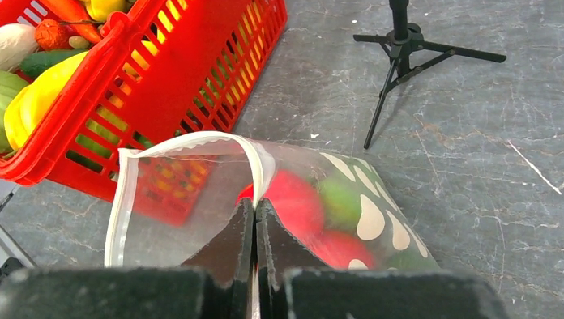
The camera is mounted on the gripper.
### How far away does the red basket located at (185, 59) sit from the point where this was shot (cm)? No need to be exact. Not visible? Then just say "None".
37

